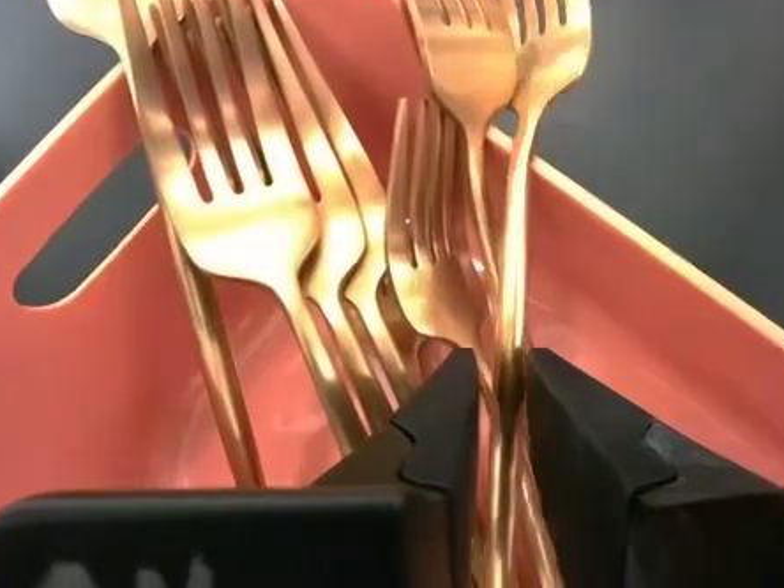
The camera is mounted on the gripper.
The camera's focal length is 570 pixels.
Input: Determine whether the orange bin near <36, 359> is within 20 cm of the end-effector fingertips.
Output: Yep.
